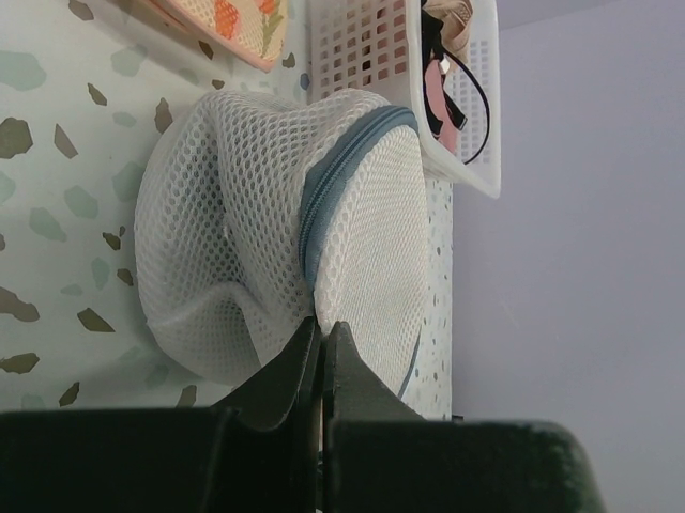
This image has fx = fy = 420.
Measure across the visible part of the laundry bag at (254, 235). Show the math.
Physical size: about 14.1 cm
Edge pixels: (134, 231), (426, 243)
Size in pixels = sqrt((426 - 134)^2 + (243 - 231)^2) = 292 px
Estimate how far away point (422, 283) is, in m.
0.226
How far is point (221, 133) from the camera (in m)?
0.159
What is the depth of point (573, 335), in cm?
69.3
